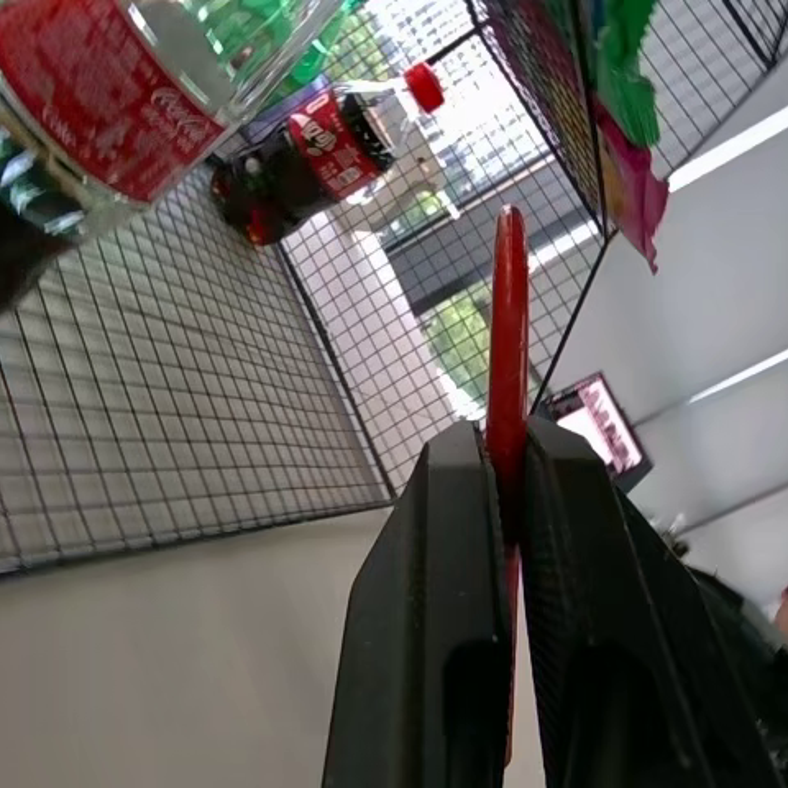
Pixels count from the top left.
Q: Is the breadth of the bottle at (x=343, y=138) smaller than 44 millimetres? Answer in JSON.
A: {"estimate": false}
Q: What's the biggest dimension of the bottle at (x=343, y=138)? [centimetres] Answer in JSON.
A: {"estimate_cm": 15.8}
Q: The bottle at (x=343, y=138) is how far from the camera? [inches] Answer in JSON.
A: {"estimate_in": 14.9}
